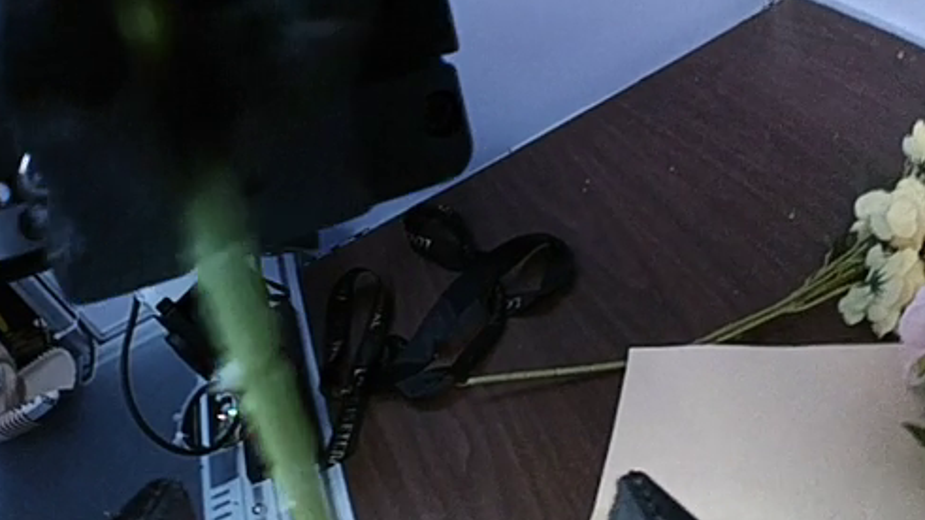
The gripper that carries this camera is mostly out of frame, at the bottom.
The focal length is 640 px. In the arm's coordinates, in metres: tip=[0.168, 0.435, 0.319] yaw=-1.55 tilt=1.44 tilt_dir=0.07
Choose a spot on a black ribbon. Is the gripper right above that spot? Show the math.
Black ribbon: pixel (464, 300)
Going straight down, the gripper lands: below the image
Error right in the image ~ -0.053 m
Error up in the image ~ 0.336 m
Image right, in the arm's axes = (cos(yaw), sin(yaw)) = (cos(-1.55), sin(-1.55)) = (0.021, -1.000)
Image up, in the arm's axes = (-sin(yaw), cos(yaw)) = (1.000, 0.021)
Move = error right * image right + error up * image up = -0.053 * (0.021, -1.000) + 0.336 * (1.000, 0.021) = (0.335, 0.060) m
Goal = tip + move = (0.168, 0.435) + (0.335, 0.060) = (0.503, 0.495) m
Length of the move = sqrt(0.335**2 + 0.060**2) = 0.340 m
Lined up (within 0.02 m)? 0.340 >= 0.02, so no
